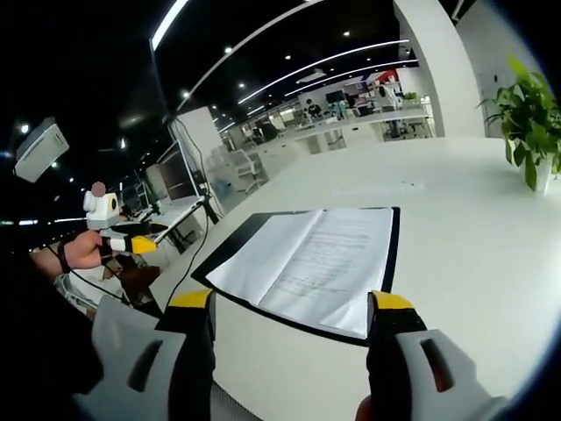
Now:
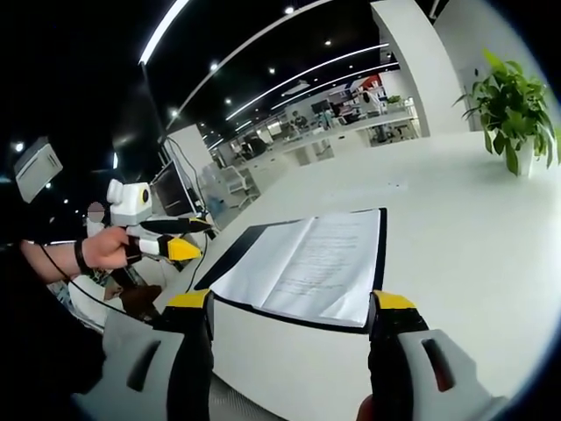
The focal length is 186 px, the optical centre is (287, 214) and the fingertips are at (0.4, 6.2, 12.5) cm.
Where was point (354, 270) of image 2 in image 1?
[362, 274]
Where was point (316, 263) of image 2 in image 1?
[321, 262]
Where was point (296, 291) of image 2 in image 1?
[297, 291]
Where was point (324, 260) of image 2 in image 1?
[330, 260]
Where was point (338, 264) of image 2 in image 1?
[345, 265]
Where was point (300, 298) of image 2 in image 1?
[300, 300]
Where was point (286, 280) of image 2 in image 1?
[287, 277]
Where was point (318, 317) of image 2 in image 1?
[319, 324]
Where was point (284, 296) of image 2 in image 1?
[283, 296]
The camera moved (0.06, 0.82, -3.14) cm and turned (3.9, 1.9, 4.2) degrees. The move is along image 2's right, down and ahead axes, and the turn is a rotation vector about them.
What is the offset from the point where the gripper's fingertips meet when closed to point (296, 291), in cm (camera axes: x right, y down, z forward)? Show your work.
Match in image 1: (297, 291)
Lens distortion: small
Without the rotation = (297, 291) rotated by (-3.9, -1.9, -4.2) degrees = (297, 305)
Disparity in y = 305 - 291 = 14 px
Pixels from centre = 305 - 214 = 91 px
Depth = (focal length * move down - pixels from centre * move ahead) / disparity = (186 * 0.82 - 91 * (-3.14)) / 14 = (152.52 - (-285.74)) / 14 = 438.26 / 14 = 31.3 cm
Right of the camera: about 1.7 cm
Down from the camera: about 13.9 cm
From the fingertips = (right, down, depth) - fingertips = (1.7, 13.9, 31.3) - (0.4, 6.2, 12.5) = (1.3, 7.7, 18.8) cm
Between the fingers? no
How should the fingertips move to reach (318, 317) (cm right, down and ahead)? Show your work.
Match in image 1: (319, 324)
Lens distortion: noticeable, but triangulation still works here
Without the rotation = (319, 324) rotated by (-3.9, -1.9, -4.2) degrees = (323, 339)
Disparity in y = 339 - 317 = 22 px
Pixels from centre = 339 - 214 = 125 px
Depth = (focal length * move down - pixels from centre * move ahead) / disparity = (186 * 0.82 - 125 * (-3.14)) / 22 = (152.52 - (-392.5)) / 22 = 545.02 / 22 = 24.8 cm
Right of the camera: about 4.7 cm
Down from the camera: about 15.7 cm
From the fingertips = (right, down, depth) - fingertips = (4.7, 15.7, 24.8) - (0.4, 6.2, 12.5) = (4.3, 9.5, 12.3) cm
Between the fingers? no
